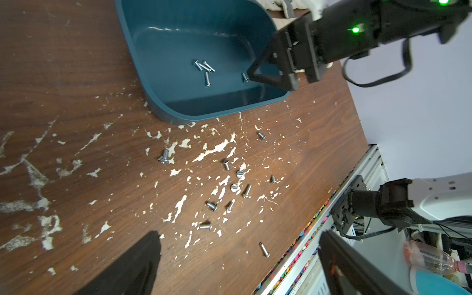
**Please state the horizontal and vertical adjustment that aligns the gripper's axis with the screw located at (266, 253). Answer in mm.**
right by 49 millimetres, down by 194 millimetres

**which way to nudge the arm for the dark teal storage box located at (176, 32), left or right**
left

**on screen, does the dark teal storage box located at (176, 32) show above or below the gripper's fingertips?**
above

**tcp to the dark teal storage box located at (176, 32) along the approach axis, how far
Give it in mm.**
about 241 millimetres

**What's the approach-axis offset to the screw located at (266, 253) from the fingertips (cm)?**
about 11.2 centimetres

